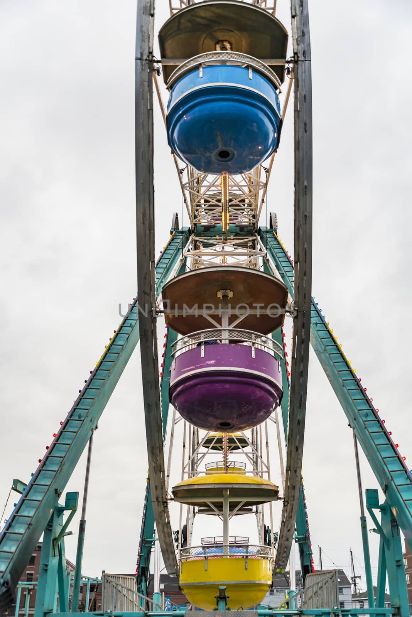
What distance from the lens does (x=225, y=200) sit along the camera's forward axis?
19.6m

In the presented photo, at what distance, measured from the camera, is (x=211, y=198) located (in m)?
22.3

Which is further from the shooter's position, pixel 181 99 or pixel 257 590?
pixel 257 590

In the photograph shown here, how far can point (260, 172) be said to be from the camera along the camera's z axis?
20562mm

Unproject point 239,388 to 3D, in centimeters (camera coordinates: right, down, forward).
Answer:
(78, 184, 1374)

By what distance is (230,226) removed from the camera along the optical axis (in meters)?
24.0

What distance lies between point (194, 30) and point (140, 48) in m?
2.37

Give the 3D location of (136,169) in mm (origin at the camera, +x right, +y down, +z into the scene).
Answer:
(-1523, -3049, 13000)

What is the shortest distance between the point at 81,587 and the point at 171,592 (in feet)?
38.1

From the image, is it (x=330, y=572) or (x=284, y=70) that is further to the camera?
(x=284, y=70)

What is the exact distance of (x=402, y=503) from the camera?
43.9 ft

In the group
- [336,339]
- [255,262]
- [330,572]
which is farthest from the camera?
[255,262]

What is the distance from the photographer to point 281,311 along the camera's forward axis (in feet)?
48.2

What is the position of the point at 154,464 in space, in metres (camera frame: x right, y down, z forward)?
(-1.35, 4.14, 15.73)

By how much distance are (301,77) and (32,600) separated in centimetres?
4261

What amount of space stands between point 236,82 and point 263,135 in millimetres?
1298

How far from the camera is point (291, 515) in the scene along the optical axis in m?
17.5

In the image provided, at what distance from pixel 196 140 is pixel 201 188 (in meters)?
10.8

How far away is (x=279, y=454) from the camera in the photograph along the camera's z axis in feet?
62.0

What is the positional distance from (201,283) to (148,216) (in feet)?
9.82

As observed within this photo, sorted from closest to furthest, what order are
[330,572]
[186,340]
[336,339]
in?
1. [330,572]
2. [186,340]
3. [336,339]

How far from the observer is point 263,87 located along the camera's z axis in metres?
13.3

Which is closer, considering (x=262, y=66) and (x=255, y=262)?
(x=262, y=66)
